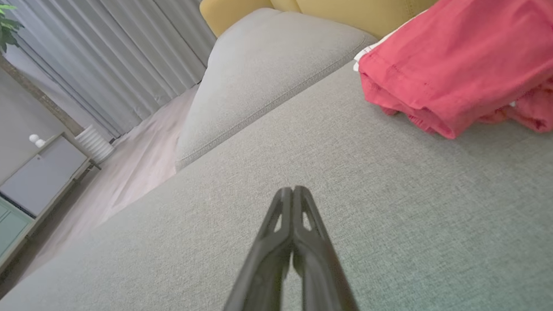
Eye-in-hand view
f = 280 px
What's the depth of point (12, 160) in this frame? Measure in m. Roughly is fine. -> 2.5
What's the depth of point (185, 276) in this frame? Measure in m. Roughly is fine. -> 0.2
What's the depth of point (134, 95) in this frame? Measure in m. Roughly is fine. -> 3.7
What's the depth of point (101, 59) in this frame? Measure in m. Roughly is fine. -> 3.5
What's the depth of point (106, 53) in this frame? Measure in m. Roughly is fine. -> 3.5
